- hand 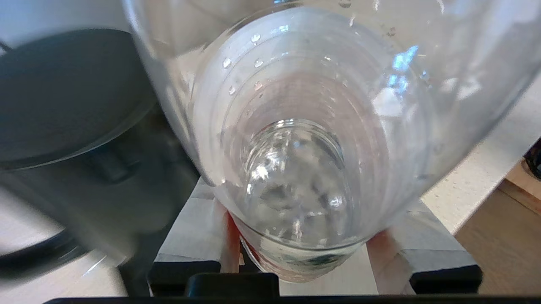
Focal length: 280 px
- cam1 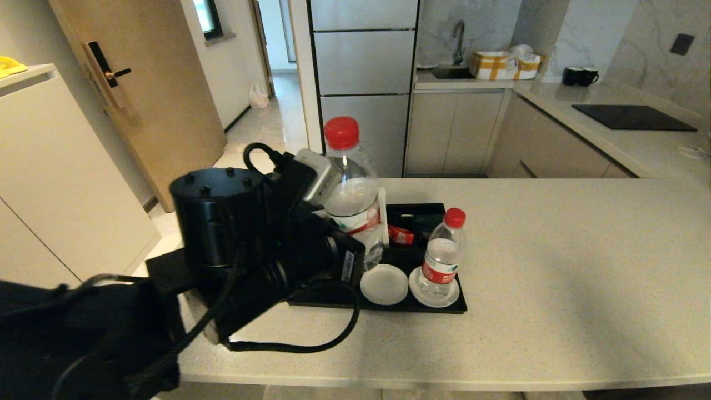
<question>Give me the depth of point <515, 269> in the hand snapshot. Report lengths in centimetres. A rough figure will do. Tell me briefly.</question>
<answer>Around 109 centimeters.</answer>
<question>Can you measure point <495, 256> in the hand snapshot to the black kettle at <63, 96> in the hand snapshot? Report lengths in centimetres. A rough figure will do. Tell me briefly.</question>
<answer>Looks like 147 centimeters.</answer>
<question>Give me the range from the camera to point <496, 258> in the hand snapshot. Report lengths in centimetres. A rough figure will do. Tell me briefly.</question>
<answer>Around 109 centimeters.</answer>
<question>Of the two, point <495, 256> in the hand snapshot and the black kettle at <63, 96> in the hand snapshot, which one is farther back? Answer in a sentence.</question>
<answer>That would be point <495, 256> in the hand snapshot.</answer>
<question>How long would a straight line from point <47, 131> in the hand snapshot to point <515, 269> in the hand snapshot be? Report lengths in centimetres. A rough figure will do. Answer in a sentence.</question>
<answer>That's roughly 152 centimeters.</answer>
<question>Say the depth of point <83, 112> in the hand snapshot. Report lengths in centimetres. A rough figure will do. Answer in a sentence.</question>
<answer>Its depth is about 19 centimeters.</answer>
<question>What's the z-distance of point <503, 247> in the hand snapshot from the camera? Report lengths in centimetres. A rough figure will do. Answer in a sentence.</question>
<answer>Point <503, 247> in the hand snapshot sits about 112 centimeters away.</answer>
